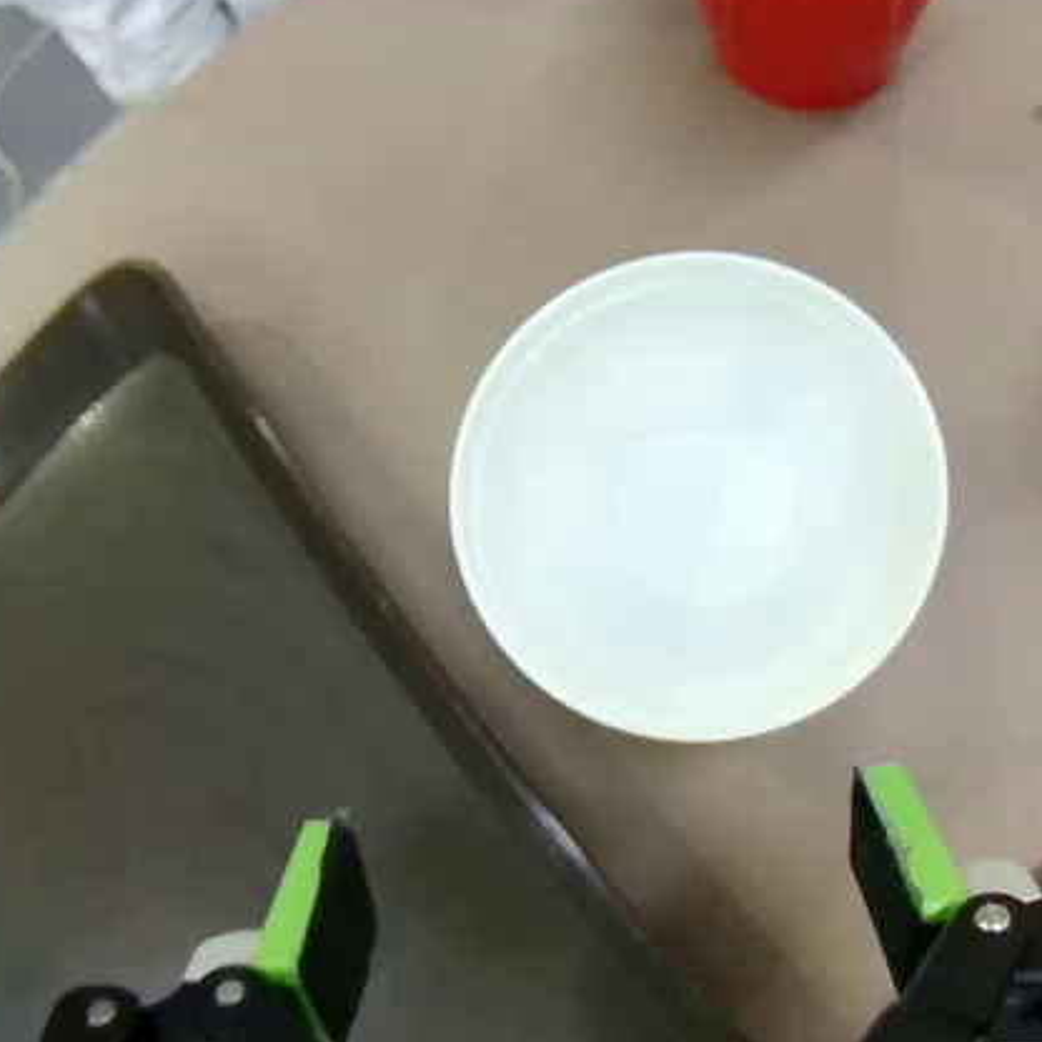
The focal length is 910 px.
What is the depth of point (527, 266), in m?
0.269
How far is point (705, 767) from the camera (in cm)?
22.9
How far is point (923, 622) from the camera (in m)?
0.228
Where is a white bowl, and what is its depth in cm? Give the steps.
Pixel: (697, 497)
Edges: (449, 497), (948, 497)
Size in pixels = 948 − 449 = 499 px
Real size ≈ 11.1 cm
Distance = focal length × real size ÷ size in pixels = 910 × 11.1 ÷ 499 = 20.2 cm
